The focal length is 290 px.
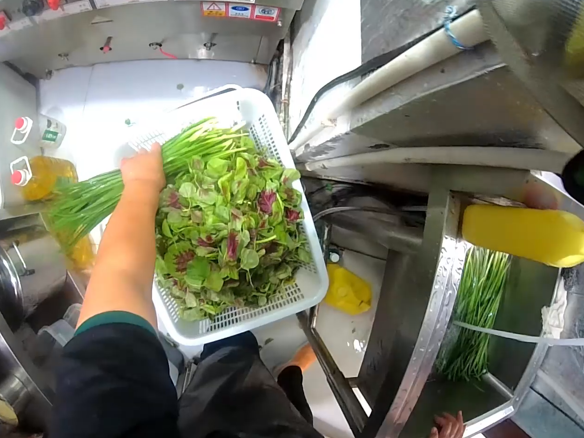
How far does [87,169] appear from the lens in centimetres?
92.7

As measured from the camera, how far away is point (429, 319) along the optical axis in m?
0.356

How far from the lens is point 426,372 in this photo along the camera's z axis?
38.3 centimetres

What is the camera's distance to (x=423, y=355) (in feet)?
1.200

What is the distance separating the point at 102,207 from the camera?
0.471 metres

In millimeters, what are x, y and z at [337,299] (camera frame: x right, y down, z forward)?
(149, 255, 889)

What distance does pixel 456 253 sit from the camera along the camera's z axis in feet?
1.201

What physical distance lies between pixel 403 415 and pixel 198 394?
385 millimetres

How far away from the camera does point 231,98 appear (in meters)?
0.704

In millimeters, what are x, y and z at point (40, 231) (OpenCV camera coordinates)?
(-872, 33, 710)

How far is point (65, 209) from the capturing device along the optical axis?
445 millimetres

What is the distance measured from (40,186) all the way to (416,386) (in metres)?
1.200

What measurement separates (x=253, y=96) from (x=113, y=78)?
0.691 meters

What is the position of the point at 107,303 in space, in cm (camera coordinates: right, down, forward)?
(-17.5, 8.0, 22.4)

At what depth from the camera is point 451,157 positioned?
0.279m
